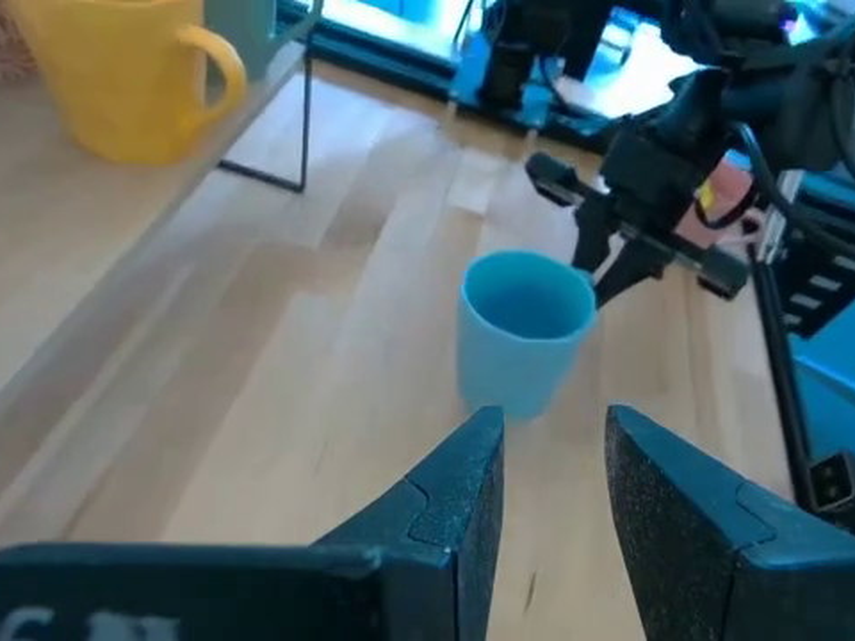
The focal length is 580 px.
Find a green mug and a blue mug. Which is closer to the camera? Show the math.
Green mug: at (257, 38), depth ≈ 38.7 cm
Blue mug: at (526, 301), depth ≈ 45.5 cm
Compare the depths: 38.7 < 45.5
Answer: green mug
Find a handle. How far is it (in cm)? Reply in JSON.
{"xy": [195, 36], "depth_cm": 29.6}
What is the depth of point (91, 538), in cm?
34.5
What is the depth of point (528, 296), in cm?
45.3
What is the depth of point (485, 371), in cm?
42.6
